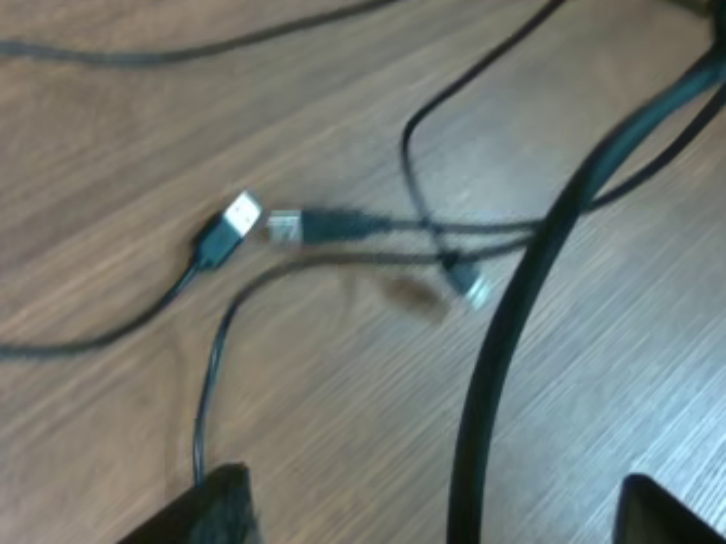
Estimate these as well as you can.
- Is the point at x=542, y=187 at a shallower depth than the point at x=102, y=532?
Options: Yes | No
- No
- Which is farther out, the point at x=230, y=211 or the point at x=412, y=85?
Options: the point at x=412, y=85 | the point at x=230, y=211
- the point at x=412, y=85
- The point at x=48, y=438 is how far from the camera?
Options: 6.3 inches | 9.9 inches
- 9.9 inches
